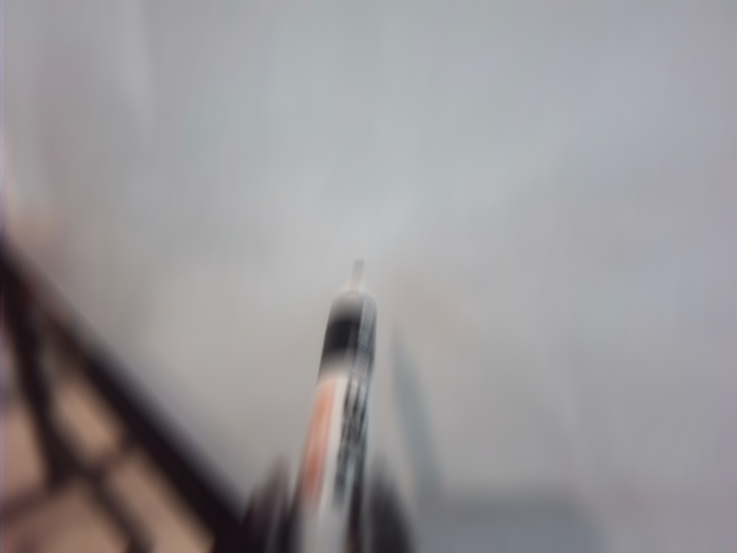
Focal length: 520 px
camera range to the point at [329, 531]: 8 cm
